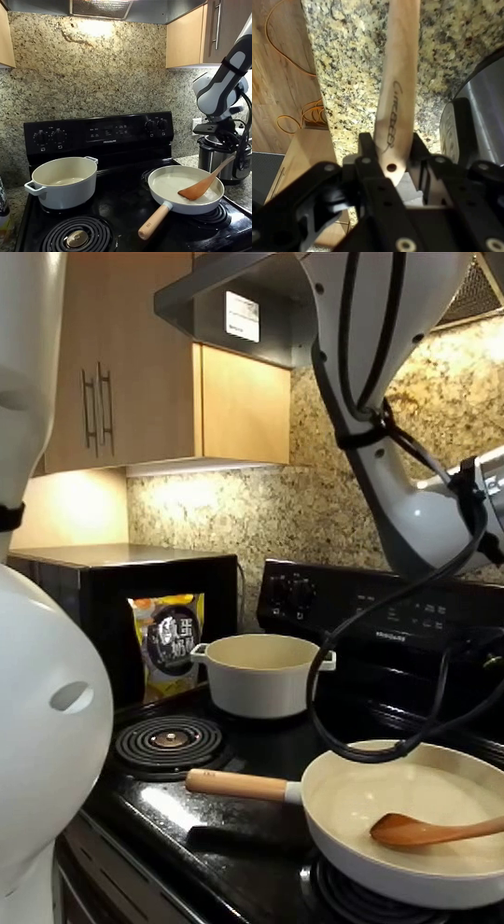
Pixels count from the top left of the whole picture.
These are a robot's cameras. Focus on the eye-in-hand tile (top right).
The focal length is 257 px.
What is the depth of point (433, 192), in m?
0.117
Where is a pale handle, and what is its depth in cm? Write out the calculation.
Pixel: (398, 80)
Edges: (380, 90), (415, 93)
Size in pixels = √((415 − 380)² + (93 − 90)²) = 35 px
Physical size ≈ 2.0 cm
Distance from the camera = focal length × physical size / size in pixels = 257 × 2.0 / 35 = 14.7 cm
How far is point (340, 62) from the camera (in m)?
0.389
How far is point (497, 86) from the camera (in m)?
0.272
